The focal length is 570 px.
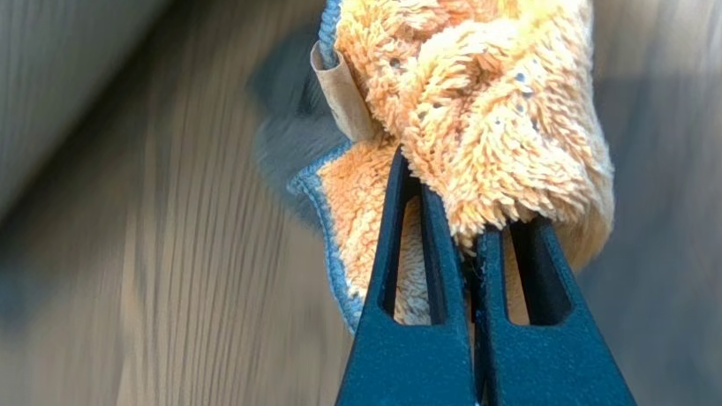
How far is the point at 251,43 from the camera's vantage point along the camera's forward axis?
0.230 meters

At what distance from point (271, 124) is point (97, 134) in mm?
146

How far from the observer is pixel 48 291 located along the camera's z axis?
1.380 feet

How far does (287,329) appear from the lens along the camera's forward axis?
0.257m

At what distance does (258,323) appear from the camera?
0.270 metres

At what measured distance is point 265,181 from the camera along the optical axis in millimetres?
243

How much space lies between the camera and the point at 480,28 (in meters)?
0.119

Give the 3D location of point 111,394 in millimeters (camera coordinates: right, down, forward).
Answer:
(-161, 124, 392)

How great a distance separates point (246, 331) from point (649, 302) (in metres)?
0.184

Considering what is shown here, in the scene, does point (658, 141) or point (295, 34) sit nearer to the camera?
point (658, 141)

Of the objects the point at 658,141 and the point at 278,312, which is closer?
the point at 658,141

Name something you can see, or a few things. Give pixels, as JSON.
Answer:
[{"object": "cloth", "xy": [479, 78]}]

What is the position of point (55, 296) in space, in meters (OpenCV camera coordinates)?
(-0.211, 0.063, 0.415)

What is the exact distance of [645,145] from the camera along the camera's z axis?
148 mm

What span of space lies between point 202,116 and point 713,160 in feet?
0.677

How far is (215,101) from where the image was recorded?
254mm

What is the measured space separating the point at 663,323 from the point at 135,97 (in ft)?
0.844
